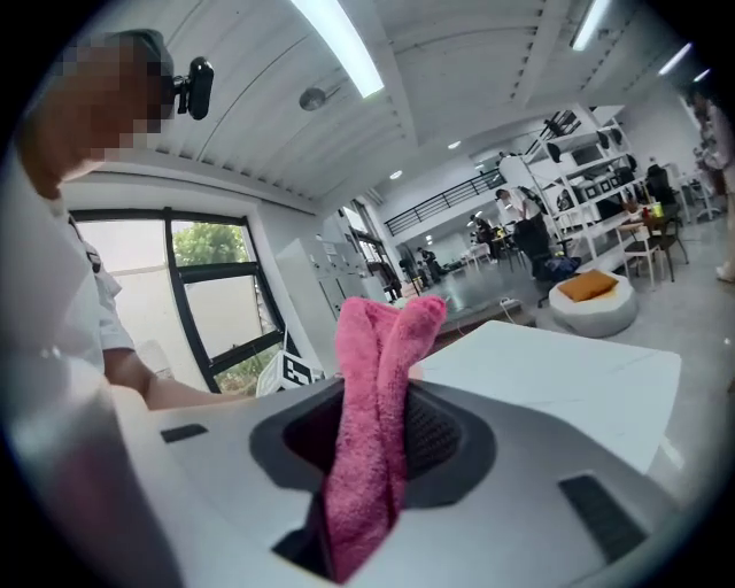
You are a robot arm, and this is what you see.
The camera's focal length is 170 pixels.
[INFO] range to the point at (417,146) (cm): 203
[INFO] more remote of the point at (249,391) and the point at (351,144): point at (351,144)
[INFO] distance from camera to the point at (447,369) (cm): 54
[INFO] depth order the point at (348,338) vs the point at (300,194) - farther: point at (300,194)
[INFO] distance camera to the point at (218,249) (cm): 147
